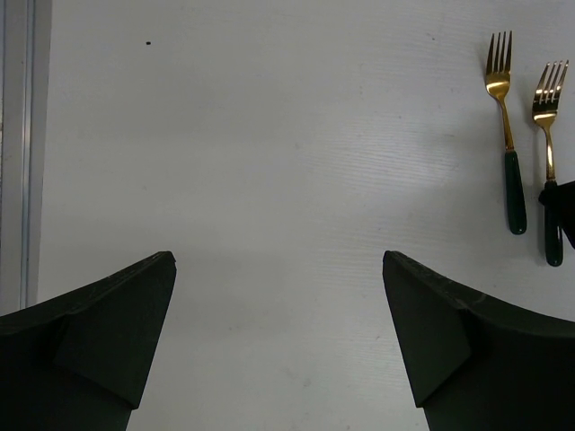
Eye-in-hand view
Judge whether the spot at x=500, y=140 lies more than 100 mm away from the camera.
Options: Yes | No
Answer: Yes
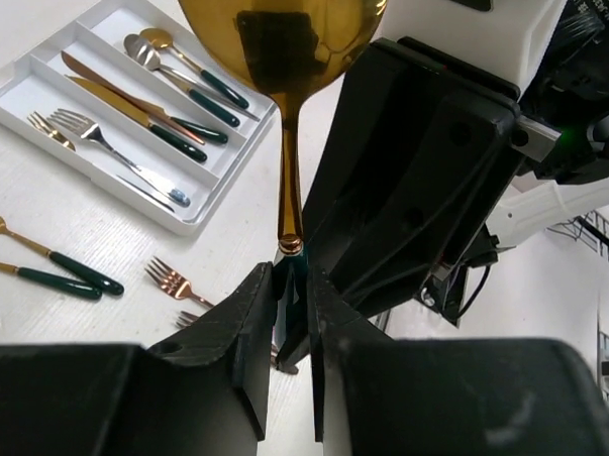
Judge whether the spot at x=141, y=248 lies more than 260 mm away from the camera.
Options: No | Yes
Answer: Yes
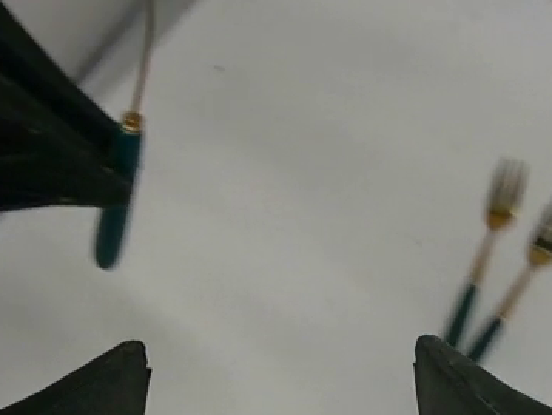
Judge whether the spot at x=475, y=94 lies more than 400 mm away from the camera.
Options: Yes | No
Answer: Yes
